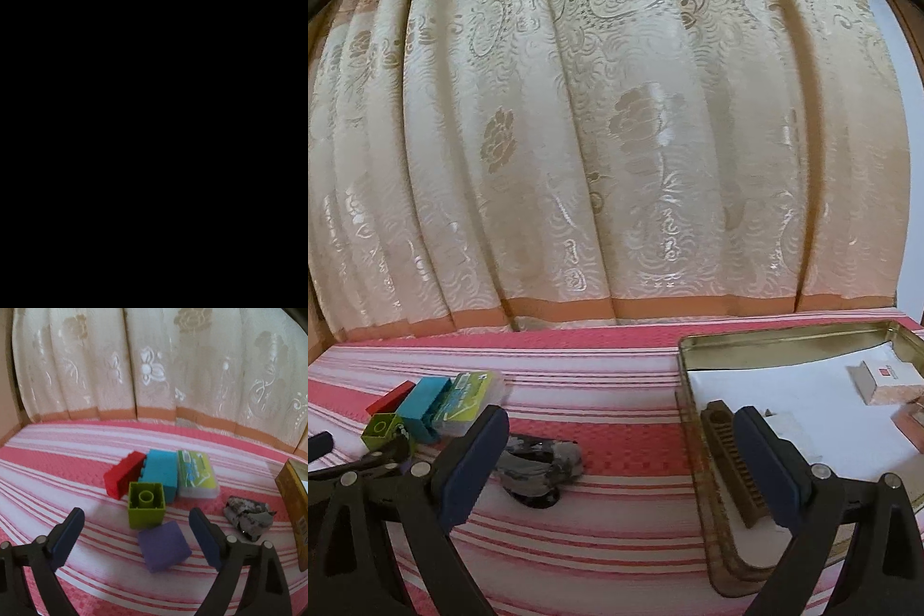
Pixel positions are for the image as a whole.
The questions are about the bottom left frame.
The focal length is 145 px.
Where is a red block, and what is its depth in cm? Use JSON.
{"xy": [125, 477], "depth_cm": 16.1}
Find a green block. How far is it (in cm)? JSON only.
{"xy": [146, 506], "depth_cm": 12.5}
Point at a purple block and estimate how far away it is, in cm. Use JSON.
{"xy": [164, 545], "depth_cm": 11.2}
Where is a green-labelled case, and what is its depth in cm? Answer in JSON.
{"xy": [197, 477], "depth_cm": 16.3}
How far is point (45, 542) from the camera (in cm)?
6.2
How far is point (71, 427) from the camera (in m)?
0.328
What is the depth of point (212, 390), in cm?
24.4
